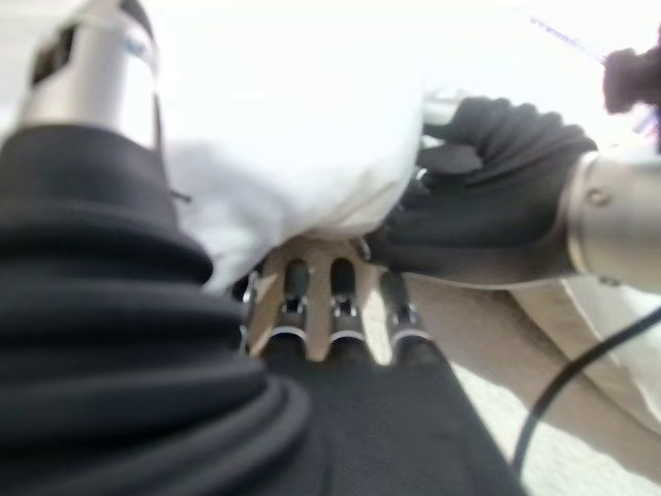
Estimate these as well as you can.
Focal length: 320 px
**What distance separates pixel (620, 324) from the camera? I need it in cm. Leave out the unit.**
22.7

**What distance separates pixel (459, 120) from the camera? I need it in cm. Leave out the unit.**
16.3

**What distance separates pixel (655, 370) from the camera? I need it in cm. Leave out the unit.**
22.3

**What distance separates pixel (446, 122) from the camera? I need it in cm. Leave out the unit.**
16.6

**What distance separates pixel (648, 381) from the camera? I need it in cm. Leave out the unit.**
22.2

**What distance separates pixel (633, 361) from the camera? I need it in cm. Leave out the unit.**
22.2

